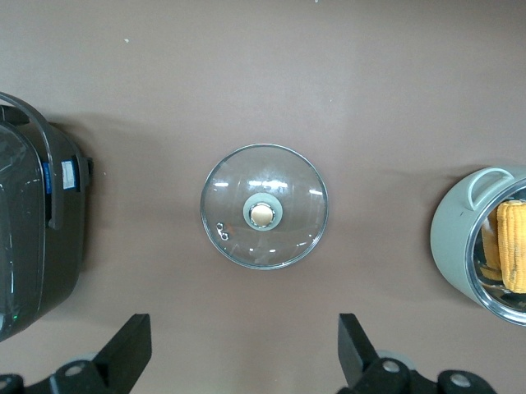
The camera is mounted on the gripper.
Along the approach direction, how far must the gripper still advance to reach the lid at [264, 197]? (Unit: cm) 40
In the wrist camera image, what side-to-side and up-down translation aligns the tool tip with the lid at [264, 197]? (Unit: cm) right 1, then up 3
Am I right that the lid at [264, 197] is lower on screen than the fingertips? no
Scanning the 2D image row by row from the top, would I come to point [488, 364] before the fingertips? no
